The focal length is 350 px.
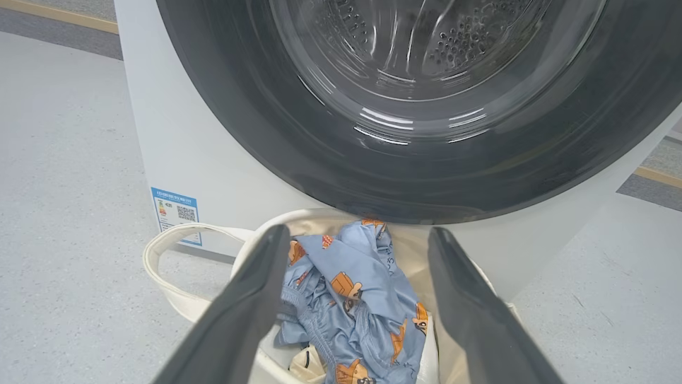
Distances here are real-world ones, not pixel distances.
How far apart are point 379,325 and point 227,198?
29.7cm

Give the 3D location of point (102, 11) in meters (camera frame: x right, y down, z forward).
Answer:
(-0.747, -0.566, 1.129)

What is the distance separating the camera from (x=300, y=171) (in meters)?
0.417

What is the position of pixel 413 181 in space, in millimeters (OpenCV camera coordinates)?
(85, -12, 401)

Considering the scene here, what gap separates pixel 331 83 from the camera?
1.316ft

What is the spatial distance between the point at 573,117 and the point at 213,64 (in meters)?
0.362

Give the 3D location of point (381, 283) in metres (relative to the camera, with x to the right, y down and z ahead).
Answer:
(0.045, 0.100, 0.371)

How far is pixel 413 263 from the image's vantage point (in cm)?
50.0

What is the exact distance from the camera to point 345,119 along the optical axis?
402 mm

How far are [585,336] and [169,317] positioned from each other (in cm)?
75.8

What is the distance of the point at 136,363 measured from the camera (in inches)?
19.45

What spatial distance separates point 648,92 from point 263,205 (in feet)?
1.546

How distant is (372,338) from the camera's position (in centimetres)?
35.9

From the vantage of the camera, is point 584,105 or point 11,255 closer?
point 584,105

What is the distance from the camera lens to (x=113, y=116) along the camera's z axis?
935 mm

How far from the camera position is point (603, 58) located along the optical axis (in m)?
0.290

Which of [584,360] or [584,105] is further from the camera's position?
[584,360]

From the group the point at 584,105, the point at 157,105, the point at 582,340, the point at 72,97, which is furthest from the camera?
the point at 72,97

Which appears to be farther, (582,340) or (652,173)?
(652,173)

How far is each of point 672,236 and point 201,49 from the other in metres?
1.303

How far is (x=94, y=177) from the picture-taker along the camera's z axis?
75.9 centimetres

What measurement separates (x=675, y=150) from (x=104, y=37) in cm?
199.5

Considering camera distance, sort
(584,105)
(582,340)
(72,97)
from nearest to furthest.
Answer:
(584,105) → (582,340) → (72,97)
